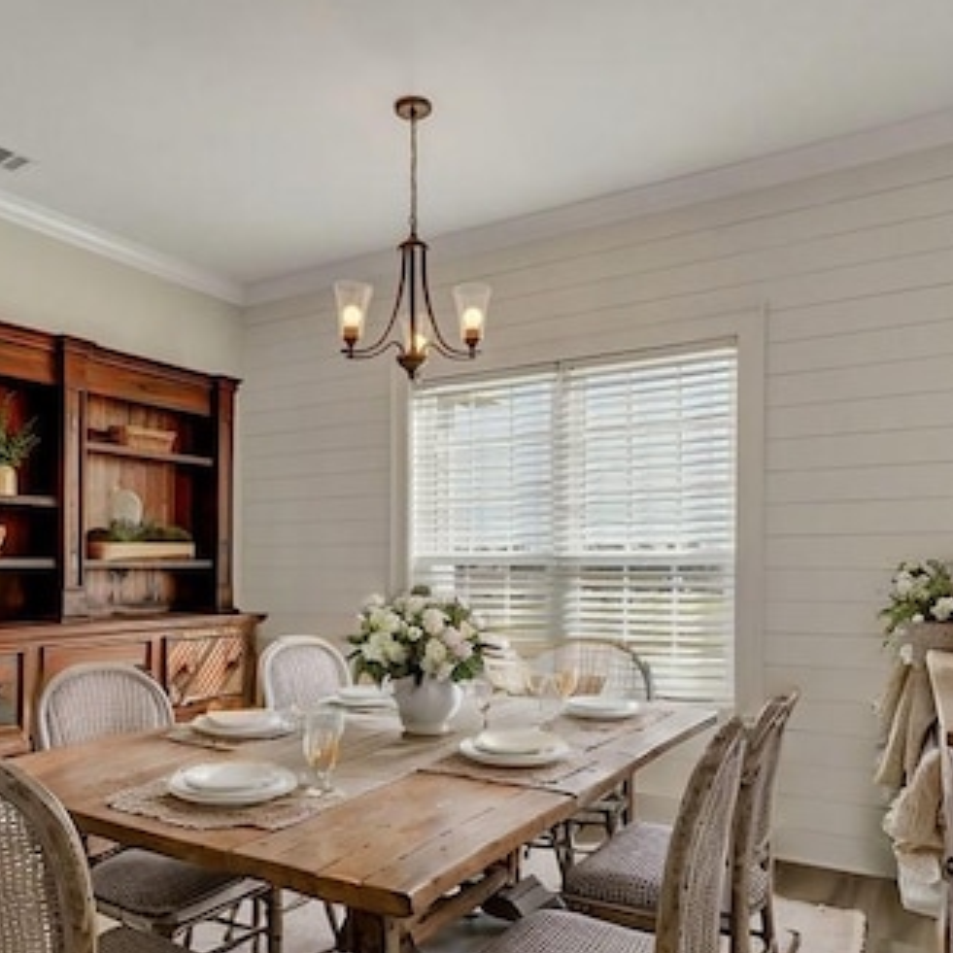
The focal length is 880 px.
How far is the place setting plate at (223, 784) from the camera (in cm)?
184.0
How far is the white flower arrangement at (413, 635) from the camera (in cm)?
239.1
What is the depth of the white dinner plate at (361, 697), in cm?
296.7
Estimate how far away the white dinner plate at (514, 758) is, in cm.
209.0
